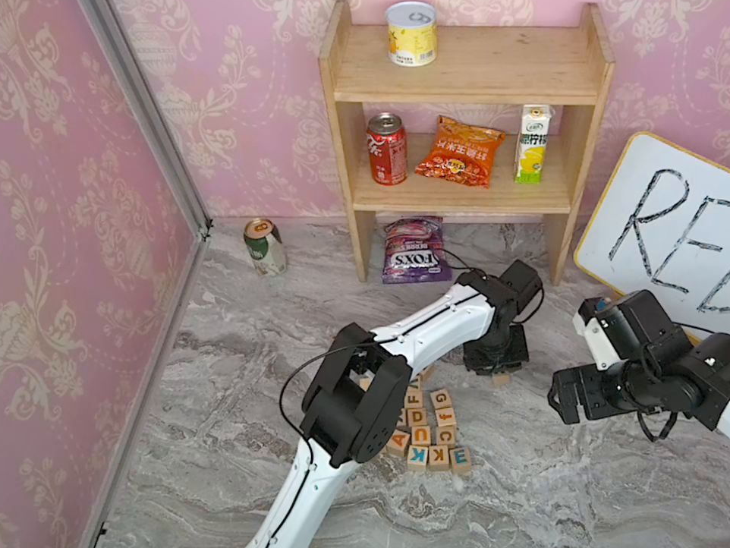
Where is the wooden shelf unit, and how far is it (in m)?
(570, 67), 0.842 m
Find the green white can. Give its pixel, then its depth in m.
(265, 244), 1.063 m
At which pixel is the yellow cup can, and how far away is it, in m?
(411, 25), 0.802 m
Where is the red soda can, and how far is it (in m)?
(387, 137), 0.911 m
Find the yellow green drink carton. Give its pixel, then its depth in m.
(536, 121), 0.896 m
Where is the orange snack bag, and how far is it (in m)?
(463, 152), 0.986 m
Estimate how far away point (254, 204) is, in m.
1.234
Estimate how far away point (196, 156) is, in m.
1.140
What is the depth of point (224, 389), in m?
0.974
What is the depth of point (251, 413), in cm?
95.6
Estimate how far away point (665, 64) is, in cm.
97.8
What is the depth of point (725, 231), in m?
0.901
